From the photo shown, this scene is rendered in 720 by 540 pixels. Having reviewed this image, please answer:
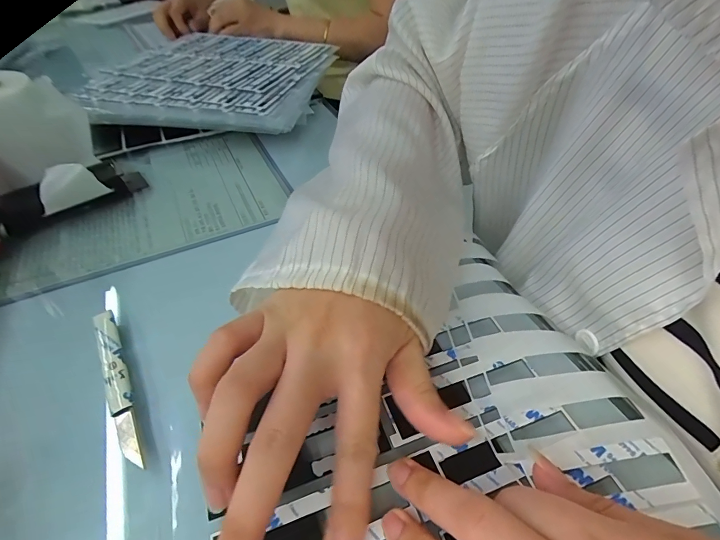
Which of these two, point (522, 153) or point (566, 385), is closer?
point (566, 385)

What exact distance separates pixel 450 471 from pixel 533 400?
60 millimetres

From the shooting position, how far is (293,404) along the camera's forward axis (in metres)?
0.151

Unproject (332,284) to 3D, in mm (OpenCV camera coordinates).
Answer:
(-13, 7, 180)

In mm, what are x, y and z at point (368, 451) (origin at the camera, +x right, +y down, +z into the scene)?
(3, 78, 163)

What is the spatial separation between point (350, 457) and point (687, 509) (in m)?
0.149

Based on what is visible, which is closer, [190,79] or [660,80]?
[660,80]

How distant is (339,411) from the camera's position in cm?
16.4

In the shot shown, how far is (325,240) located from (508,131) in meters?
0.166

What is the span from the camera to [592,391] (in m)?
0.203

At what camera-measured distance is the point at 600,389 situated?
0.204 metres

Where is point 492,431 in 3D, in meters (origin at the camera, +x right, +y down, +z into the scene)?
(0.067, 0.082, 0.192)

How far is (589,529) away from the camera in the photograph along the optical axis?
12.0 cm

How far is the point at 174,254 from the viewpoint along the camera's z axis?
29.2cm

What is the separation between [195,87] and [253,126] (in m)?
0.113

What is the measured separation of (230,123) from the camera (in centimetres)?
39.3

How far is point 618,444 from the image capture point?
18.4cm

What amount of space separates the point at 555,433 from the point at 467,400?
4.4 centimetres

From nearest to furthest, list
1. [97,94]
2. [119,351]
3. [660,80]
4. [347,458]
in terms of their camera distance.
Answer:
1. [347,458]
2. [660,80]
3. [119,351]
4. [97,94]

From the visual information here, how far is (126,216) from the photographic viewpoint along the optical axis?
0.329 meters

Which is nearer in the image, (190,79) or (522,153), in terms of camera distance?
(522,153)

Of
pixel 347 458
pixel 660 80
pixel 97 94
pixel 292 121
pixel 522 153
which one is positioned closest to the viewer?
pixel 347 458
